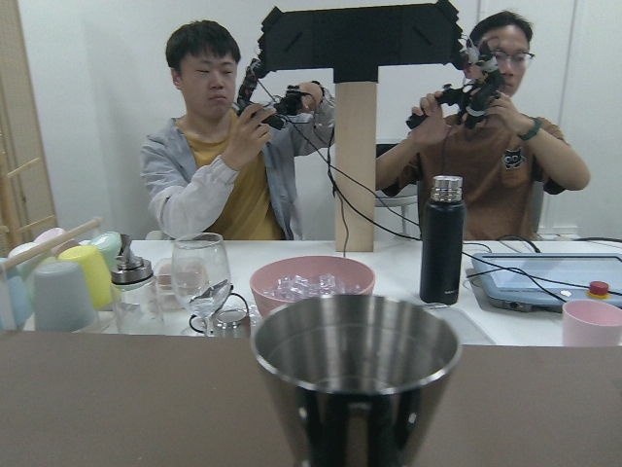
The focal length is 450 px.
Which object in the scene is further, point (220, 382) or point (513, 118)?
point (513, 118)

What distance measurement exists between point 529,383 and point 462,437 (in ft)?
0.347

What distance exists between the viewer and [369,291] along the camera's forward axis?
2.184ft

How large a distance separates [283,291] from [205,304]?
0.164 meters

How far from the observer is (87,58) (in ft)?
7.639

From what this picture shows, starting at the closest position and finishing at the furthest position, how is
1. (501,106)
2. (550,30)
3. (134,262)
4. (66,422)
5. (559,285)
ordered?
1. (66,422)
2. (134,262)
3. (559,285)
4. (501,106)
5. (550,30)

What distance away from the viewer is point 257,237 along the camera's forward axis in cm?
128.2

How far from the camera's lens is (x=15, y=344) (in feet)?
1.706

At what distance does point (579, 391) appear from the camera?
404 mm

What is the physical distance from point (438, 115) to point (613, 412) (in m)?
0.848

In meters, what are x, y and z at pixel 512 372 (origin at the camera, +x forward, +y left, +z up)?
(0.437, -0.195, -0.132)

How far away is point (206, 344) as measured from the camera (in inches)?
19.96

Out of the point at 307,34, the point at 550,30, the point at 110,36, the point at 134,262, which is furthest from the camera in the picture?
the point at 110,36

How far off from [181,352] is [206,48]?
838 mm

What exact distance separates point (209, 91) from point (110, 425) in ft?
3.021

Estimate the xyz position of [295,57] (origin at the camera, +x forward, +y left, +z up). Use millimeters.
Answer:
(1007, 35, 397)

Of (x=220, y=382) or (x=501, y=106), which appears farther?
(x=501, y=106)

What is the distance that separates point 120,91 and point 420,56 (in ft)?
6.224

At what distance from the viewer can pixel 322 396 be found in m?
0.186

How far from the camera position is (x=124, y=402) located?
1.359 ft

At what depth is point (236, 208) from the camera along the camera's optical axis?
1239 millimetres

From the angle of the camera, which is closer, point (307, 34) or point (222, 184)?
point (307, 34)

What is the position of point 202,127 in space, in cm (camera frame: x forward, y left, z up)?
(121.4, 29.2, 29.0)
